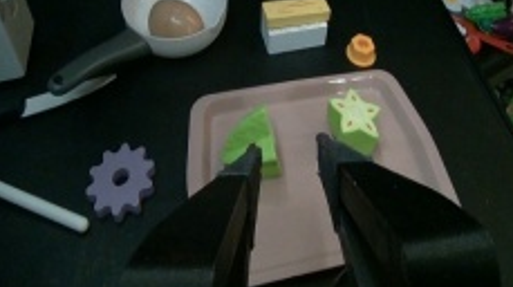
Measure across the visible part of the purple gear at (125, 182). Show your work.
Real size ≈ 5.1 cm
Endpoints: (93, 177), (153, 188)
Apparent size = √((153 - 93)² + (188 - 177)²) = 61 px
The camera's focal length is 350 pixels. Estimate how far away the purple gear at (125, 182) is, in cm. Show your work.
Depth = focal length · real size / apparent size = 350 · 5.1 / 61 = 29.3 cm
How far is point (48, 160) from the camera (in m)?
0.310
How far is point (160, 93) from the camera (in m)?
0.362
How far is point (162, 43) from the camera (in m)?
0.366
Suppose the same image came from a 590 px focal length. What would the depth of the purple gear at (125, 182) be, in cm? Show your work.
Depth = focal length · real size / apparent size = 590 · 5.1 / 61 = 49.3 cm
